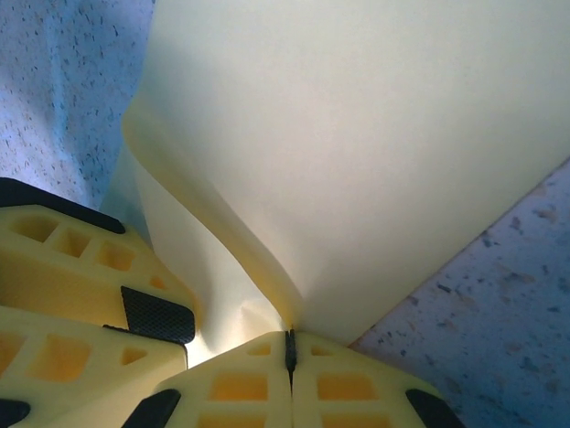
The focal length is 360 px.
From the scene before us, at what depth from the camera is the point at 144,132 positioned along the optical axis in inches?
4.50

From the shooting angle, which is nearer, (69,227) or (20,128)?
(69,227)

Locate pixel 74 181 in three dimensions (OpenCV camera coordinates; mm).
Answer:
(-94, -15, 159)

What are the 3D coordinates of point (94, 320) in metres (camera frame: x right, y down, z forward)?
(-0.056, 0.032, 0.105)

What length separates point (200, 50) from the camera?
89 millimetres

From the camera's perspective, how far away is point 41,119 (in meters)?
0.165

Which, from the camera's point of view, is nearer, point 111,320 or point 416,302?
point 416,302

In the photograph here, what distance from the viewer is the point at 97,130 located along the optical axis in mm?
133

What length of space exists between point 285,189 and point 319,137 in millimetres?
15

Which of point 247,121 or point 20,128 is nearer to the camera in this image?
point 247,121

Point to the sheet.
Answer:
(377,133)

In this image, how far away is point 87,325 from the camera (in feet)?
0.277

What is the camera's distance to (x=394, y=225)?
68mm

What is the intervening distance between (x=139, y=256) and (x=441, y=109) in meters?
0.096

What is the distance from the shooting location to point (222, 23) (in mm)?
82

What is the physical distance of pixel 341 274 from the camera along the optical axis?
79mm

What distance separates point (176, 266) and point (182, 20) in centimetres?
7.1

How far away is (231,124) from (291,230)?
0.030m
